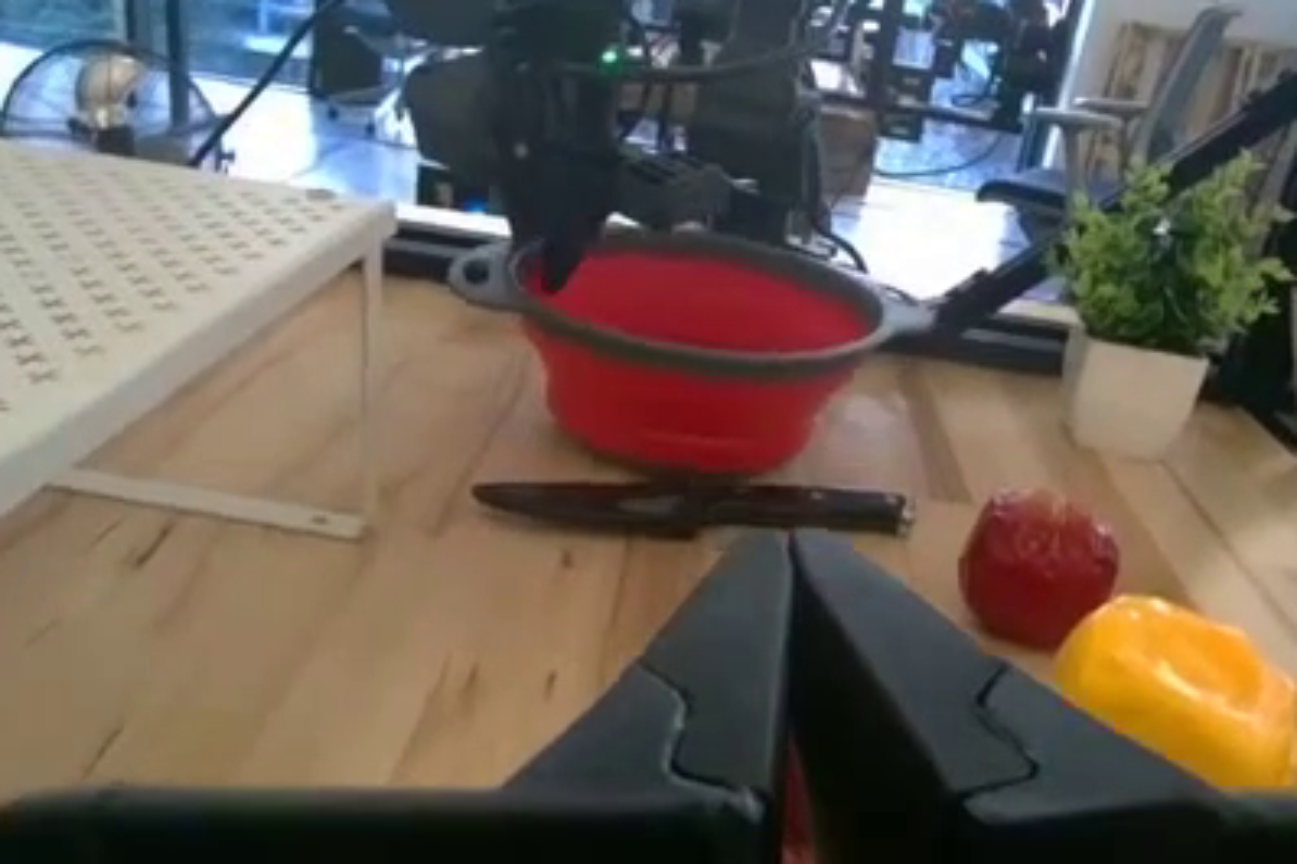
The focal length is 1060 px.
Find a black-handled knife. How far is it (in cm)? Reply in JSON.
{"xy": [656, 510], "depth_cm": 45.4}
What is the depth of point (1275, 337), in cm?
70.5
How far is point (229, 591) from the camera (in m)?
0.38
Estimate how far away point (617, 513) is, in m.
0.45
